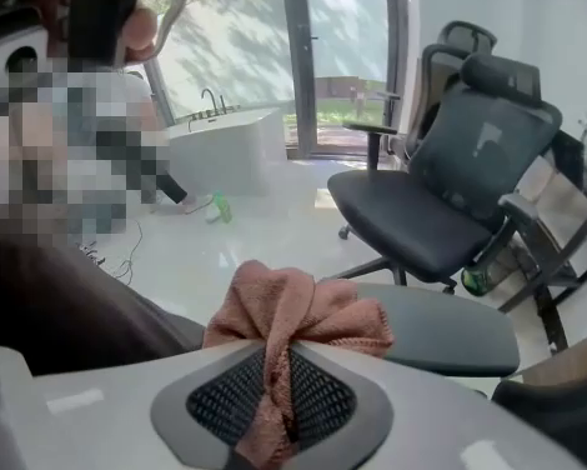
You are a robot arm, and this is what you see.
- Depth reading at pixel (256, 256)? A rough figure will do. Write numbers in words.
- One hundred three centimetres
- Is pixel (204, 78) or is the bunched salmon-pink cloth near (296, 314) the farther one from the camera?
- Pixel (204, 78)
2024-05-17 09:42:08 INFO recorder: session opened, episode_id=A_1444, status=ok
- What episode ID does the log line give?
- A_1444
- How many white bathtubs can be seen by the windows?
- There is one white bathtub by the windows.
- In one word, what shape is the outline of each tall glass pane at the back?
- Rectangular
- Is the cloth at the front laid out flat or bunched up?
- Bunched up
